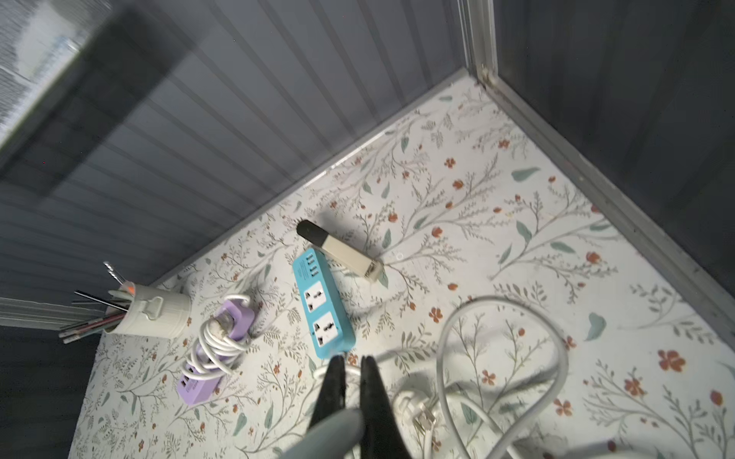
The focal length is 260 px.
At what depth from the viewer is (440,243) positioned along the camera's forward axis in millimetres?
357

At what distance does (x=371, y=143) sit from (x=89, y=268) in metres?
0.733

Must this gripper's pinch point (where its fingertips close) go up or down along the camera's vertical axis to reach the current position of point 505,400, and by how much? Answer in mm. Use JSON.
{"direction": "down", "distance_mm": 116}

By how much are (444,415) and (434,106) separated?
16.76 inches

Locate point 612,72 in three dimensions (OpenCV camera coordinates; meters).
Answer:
(0.237, -0.131, 0.237)

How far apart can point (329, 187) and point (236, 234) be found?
261mm

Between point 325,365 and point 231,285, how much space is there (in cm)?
28.6

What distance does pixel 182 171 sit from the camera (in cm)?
49.4

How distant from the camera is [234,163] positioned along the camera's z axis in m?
0.510

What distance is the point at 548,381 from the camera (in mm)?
253

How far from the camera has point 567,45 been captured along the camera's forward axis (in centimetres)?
27.2

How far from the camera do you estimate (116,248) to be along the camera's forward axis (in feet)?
1.968

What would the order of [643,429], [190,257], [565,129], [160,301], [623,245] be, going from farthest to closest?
[190,257] → [160,301] → [565,129] → [623,245] → [643,429]

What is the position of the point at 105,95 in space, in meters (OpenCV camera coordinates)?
(-0.362, -0.174, 0.371)

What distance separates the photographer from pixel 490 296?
0.304 meters

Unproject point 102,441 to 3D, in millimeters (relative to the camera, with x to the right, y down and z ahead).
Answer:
(-543, 433, 550)

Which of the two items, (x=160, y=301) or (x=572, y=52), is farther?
(x=160, y=301)

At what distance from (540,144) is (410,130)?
19.9 centimetres

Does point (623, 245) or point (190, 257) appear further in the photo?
point (190, 257)

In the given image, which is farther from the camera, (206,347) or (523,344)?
(206,347)

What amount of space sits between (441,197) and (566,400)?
0.249 metres

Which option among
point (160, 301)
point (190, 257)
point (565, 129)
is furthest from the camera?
point (190, 257)

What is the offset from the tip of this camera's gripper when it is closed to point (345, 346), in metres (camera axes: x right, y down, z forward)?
(-0.016, 0.101, 0.250)

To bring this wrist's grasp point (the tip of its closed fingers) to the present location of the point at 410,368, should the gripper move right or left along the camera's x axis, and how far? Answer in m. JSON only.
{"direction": "right", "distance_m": 0.067}

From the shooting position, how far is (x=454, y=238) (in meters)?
0.350

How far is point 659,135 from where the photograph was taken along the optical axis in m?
0.224

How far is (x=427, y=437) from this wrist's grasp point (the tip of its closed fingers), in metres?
0.255
